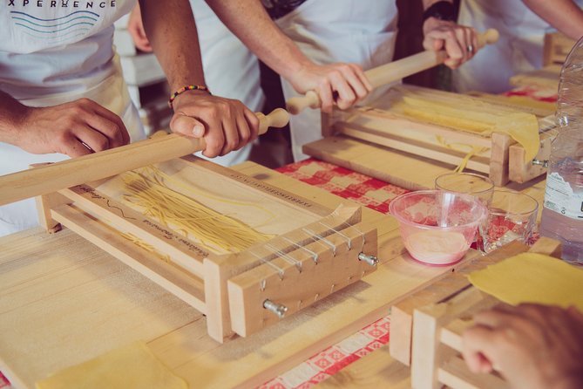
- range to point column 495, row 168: 170 centimeters
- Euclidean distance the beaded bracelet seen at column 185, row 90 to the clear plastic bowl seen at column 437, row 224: 52 centimeters
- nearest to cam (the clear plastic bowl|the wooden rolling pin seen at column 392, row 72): the clear plastic bowl
